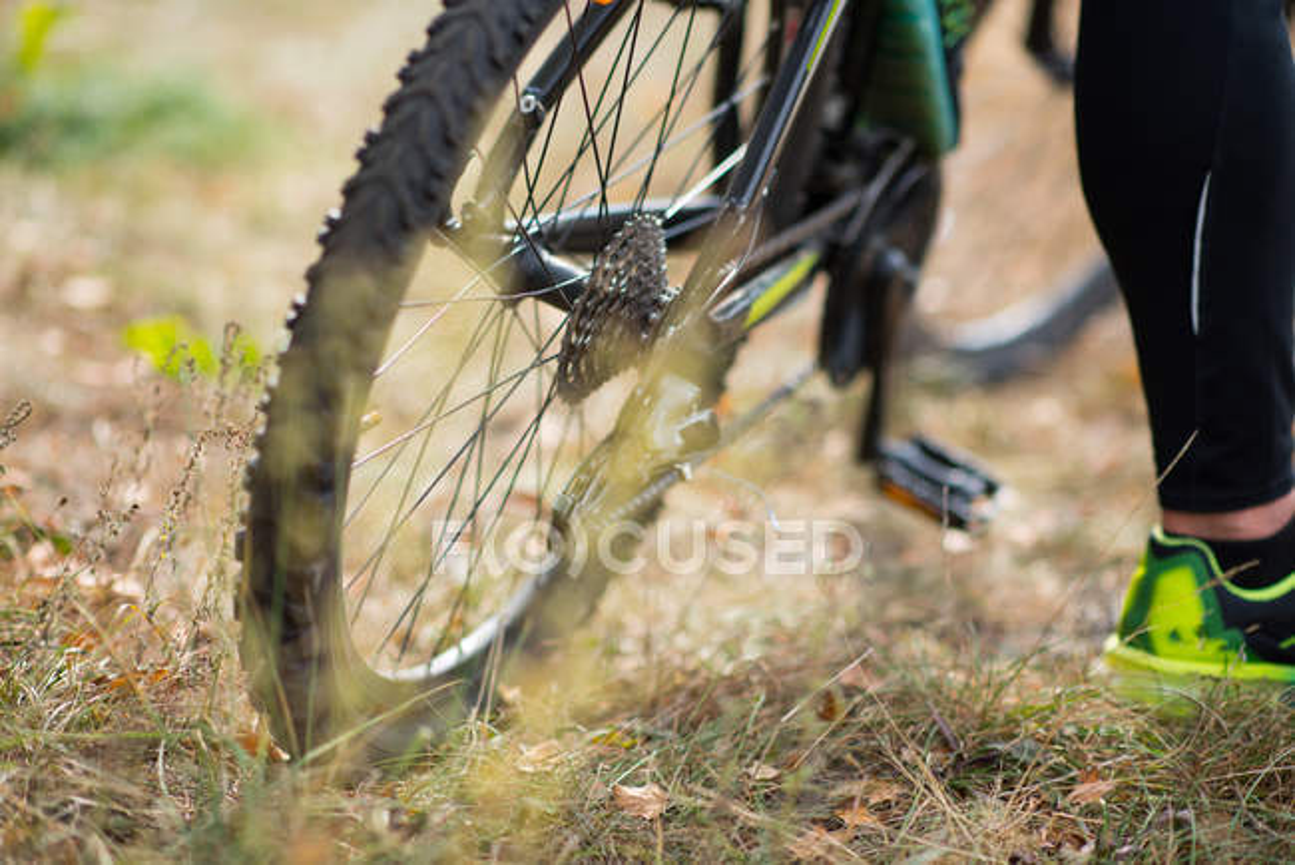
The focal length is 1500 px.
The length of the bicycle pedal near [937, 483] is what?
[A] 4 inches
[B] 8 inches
A

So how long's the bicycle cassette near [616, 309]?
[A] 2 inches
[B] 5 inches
B

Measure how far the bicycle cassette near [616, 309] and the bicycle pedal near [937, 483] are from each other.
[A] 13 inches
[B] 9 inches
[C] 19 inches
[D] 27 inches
C

